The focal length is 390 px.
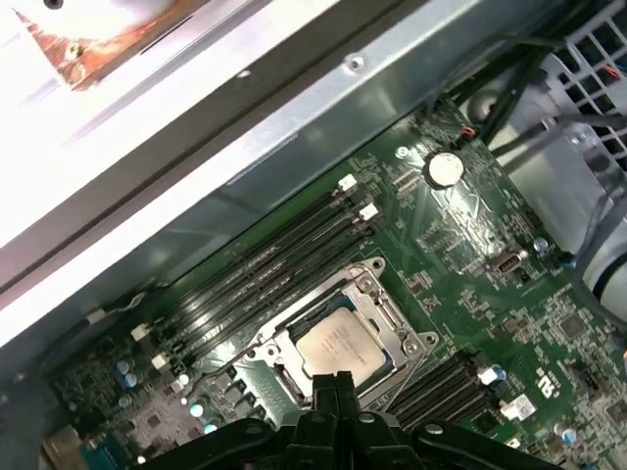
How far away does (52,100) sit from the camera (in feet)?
0.860

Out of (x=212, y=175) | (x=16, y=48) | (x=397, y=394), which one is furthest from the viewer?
(x=16, y=48)

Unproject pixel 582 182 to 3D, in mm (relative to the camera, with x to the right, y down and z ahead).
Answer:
(175, -36, 248)

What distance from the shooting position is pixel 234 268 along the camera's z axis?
0.774ft

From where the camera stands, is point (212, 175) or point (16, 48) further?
point (16, 48)

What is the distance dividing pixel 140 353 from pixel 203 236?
0.340 ft

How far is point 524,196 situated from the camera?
0.249 metres

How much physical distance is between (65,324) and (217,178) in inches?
5.14

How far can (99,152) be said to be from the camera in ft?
0.863

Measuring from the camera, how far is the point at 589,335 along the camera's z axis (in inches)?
9.18

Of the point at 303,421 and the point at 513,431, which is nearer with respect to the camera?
the point at 303,421

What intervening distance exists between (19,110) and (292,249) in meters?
0.212

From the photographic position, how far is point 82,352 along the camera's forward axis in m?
0.238

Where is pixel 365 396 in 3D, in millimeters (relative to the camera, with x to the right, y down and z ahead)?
(33, 94, 233)

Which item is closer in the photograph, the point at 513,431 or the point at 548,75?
the point at 513,431

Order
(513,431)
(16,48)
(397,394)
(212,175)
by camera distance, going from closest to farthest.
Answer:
(212,175)
(513,431)
(397,394)
(16,48)

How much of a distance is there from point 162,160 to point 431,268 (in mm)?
186

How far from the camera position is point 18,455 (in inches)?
6.94

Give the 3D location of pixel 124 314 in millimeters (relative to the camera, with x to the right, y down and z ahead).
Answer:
(-111, 45, 230)

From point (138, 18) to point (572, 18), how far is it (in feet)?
0.853

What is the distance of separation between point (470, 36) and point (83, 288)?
179mm

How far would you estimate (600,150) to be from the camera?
0.797ft

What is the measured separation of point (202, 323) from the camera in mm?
236
